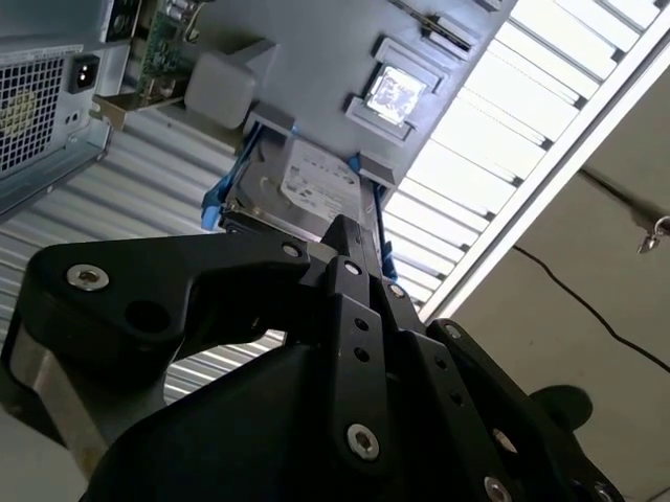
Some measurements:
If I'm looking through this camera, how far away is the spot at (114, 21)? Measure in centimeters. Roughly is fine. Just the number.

27

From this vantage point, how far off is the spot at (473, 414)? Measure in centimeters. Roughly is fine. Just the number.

8

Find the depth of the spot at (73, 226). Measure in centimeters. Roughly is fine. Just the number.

40

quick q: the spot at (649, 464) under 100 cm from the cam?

no

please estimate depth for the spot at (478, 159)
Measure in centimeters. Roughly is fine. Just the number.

36

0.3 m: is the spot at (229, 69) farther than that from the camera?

no

